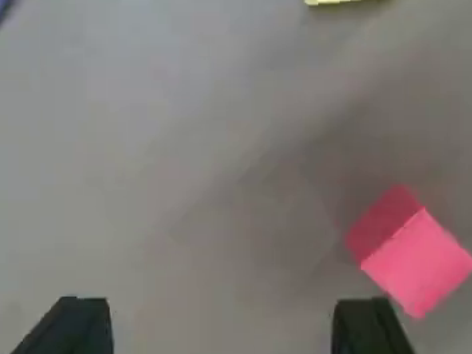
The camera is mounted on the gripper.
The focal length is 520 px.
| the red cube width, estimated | 81 mm |
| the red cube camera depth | 350 mm |
